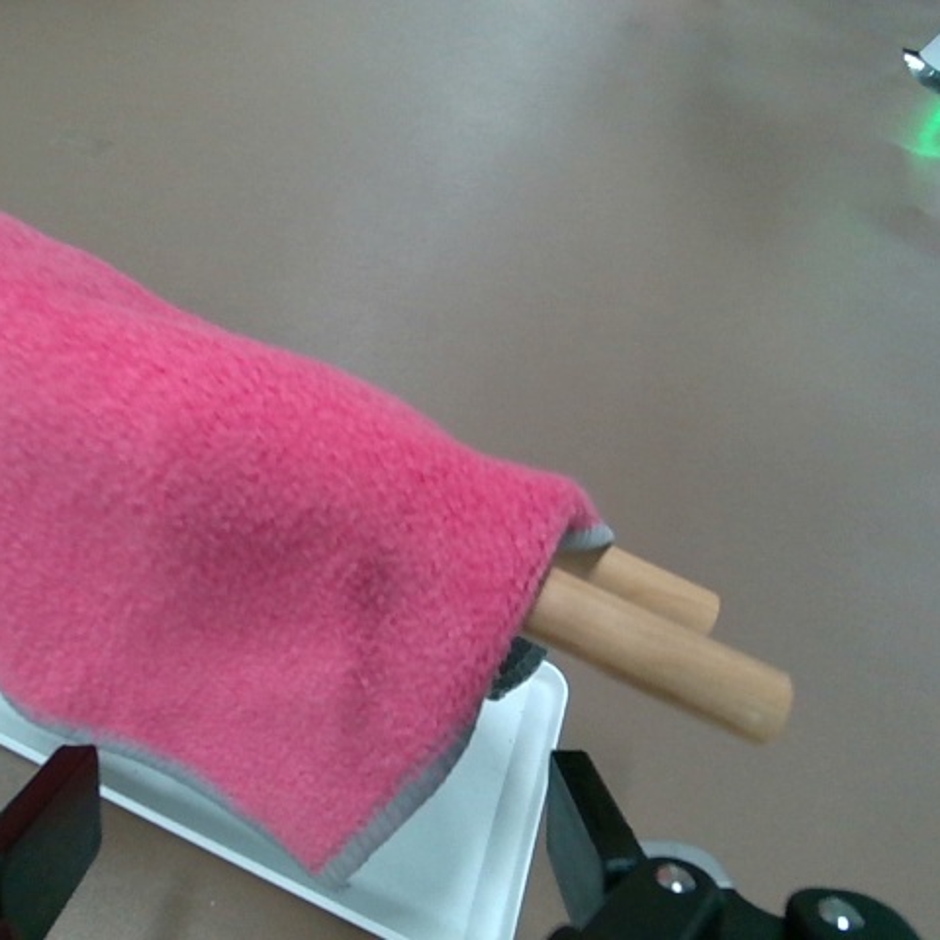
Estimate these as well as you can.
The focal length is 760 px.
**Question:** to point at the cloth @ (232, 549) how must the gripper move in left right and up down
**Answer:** Left: 16 mm; up: 51 mm.

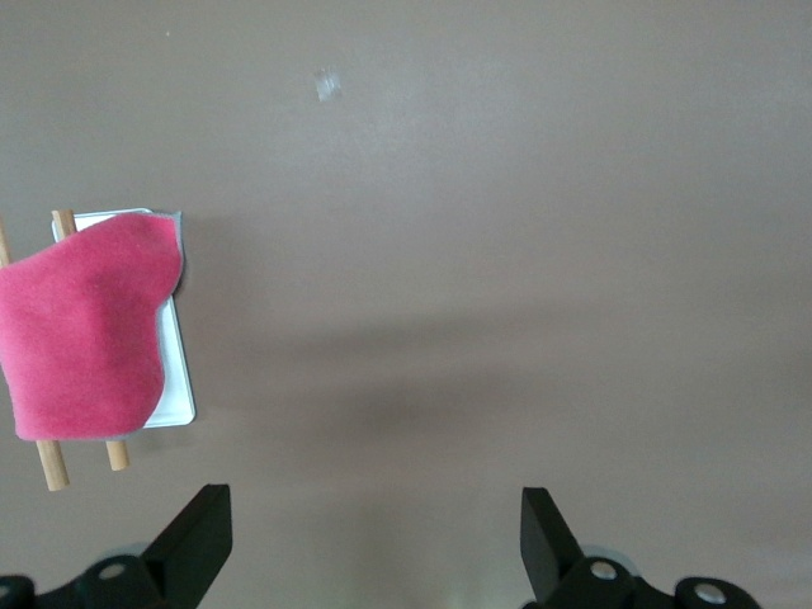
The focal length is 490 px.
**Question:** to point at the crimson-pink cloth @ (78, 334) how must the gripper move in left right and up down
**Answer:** Left: 273 mm; up: 19 mm.

